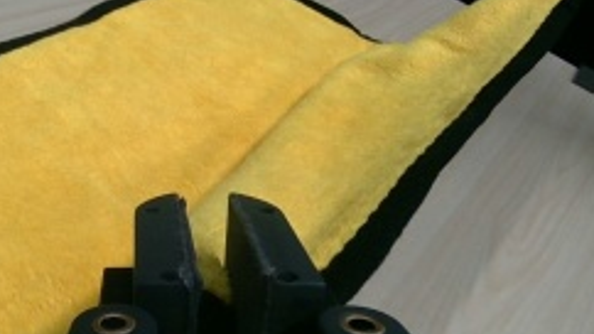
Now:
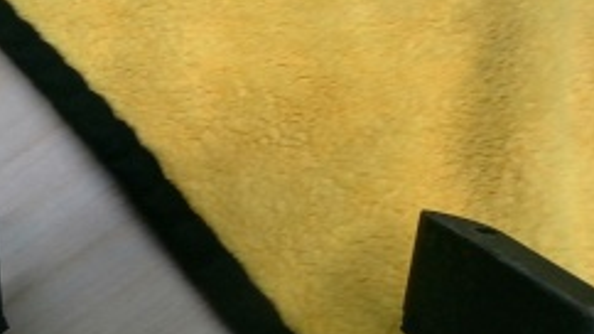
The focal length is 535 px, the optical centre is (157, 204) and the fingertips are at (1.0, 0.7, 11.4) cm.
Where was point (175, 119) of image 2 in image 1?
out of view
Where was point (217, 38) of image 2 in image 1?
[17, 242]
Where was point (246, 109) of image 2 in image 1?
[35, 286]
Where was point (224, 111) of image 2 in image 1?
[20, 290]
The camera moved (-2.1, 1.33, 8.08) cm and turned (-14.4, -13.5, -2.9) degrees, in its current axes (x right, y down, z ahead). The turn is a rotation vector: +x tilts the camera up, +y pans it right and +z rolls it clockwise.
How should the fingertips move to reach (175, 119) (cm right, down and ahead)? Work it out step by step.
Same point in image 1: out of view, so can't triangulate
Estimated depth ~ 12.7 cm
Right of the camera = (x - centre x) * depth / focal length = (175 - 157) * 12.7 / 535 = 0.4 cm
Down from the camera = (y - centre y) * depth / focal length = (119 - 204) * 12.7 / 535 = -2.0 cm
From the fingertips = (right, down, depth) - fingertips = (0.4, -2.0, 12.7) - (1.0, 0.7, 11.4) = (-0.6, -2.7, 1.3) cm
Between the fingers? no
